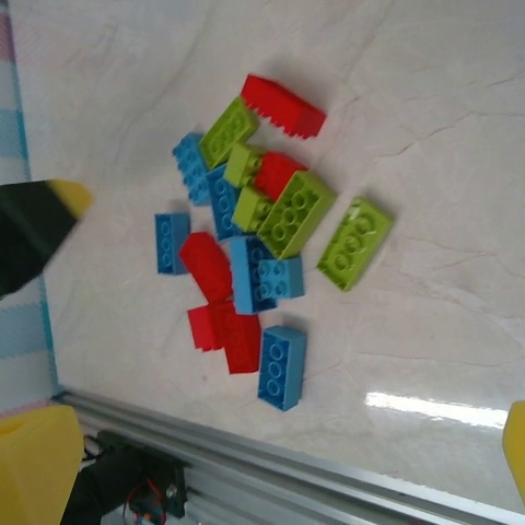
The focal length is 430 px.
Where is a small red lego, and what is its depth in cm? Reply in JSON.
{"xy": [278, 168], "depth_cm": 33.5}
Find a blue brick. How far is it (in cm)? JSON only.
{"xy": [282, 358], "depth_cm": 35.0}
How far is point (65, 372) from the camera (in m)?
0.700
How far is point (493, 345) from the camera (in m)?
0.262
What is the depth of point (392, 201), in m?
0.297
